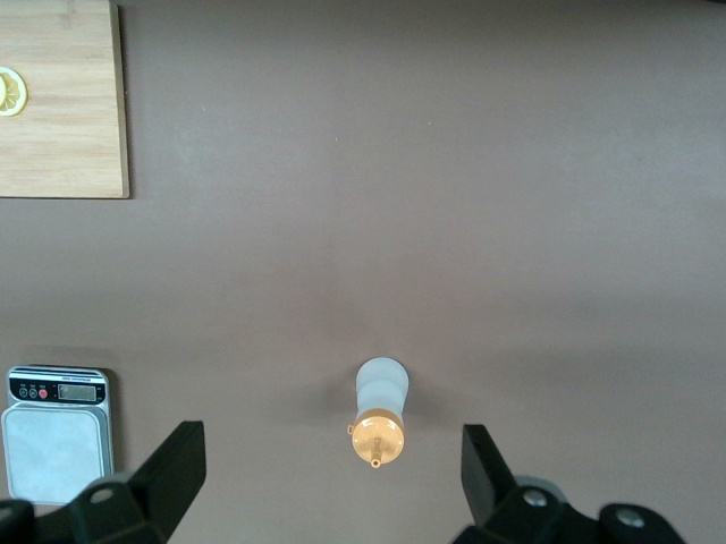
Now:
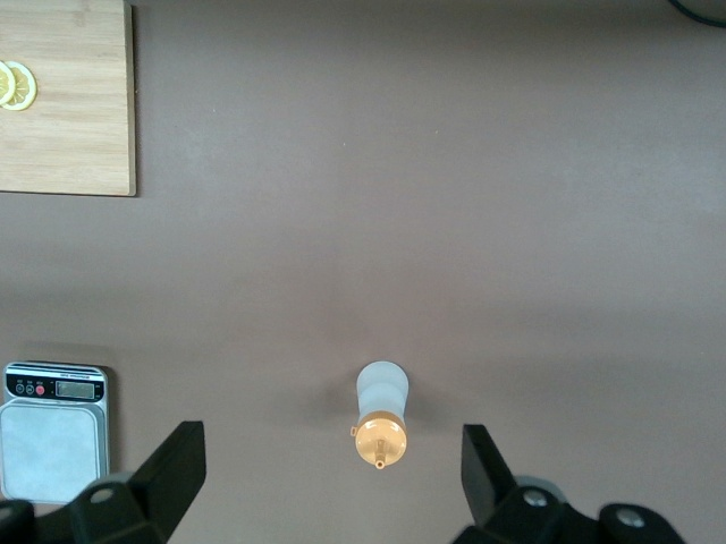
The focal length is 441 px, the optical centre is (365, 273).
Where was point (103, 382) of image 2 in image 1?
[104, 384]
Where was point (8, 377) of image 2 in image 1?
[11, 382]
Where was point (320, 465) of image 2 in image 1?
[322, 463]
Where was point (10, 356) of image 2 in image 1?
[13, 360]
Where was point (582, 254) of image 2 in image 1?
[583, 244]
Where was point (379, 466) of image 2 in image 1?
[375, 465]
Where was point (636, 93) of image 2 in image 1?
[636, 76]
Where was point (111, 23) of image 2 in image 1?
[98, 24]
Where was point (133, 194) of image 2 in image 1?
[126, 196]
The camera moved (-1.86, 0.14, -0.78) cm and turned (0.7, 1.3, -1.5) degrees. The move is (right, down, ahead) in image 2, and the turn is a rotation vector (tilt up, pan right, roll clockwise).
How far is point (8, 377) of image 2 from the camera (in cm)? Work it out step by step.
Match in image 1: (11, 382)
Lens distortion: small
Without the rotation = (11, 382) rotated by (-0.7, -1.3, 1.5) degrees = (-10, 380)
Shift in x = -10 - 8 = -18 px
Pixels from centre = -10 - 365 = -375 px
Depth = (focal length × move right - pixels from centre × move ahead) / shift = (441 × (-1.86) - (-375) × (-0.78)) / (-18) = (-820.26 - 292.5) / (-18) = -1112.76 / (-18) = 61.8 cm
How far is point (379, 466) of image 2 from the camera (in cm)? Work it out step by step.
Match in image 1: (375, 465)
Lens distortion: small
Without the rotation = (375, 465) rotated by (-0.7, -1.3, 1.5) degrees = (360, 471)
Shift in x = 360 - 379 = -19 px
Pixels from centre = 360 - 365 = -5 px
Depth = (focal length × move right - pixels from centre × move ahead) / shift = (441 × (-1.86) - (-5) × (-0.78)) / (-19) = (-820.26 - 3.9) / (-19) = -824.16 / (-19) = 43.4 cm
